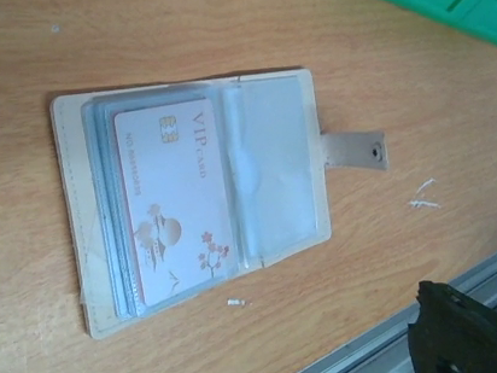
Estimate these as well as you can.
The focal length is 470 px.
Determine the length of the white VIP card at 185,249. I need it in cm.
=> 8.5 centimetres
